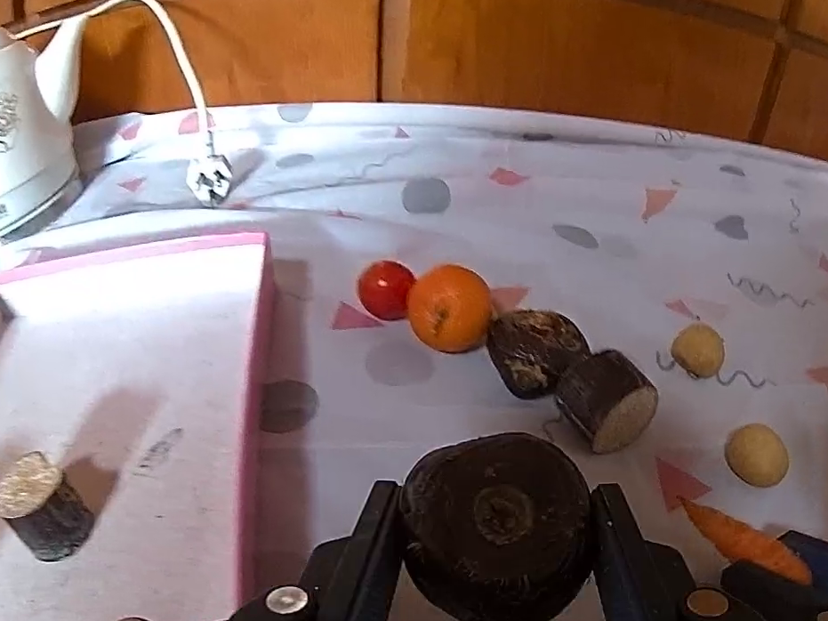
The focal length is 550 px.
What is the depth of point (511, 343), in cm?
23.8
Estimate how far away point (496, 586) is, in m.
0.10
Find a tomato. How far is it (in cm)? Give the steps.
Position in the image: (382, 287)
Edge pixels: (377, 317), (392, 259)
Span in pixels = √((392 - 377)² + (317 - 259)²) = 60 px
Actual span ≈ 2.9 cm
Depth = focal length × actual span / span in pixels = 550 × 2.9 / 60 = 26.6 cm
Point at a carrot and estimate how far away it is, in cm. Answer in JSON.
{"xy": [743, 544], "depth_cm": 16.7}
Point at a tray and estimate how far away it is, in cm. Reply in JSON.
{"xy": [121, 363], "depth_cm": 21.7}
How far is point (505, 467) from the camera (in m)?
0.11
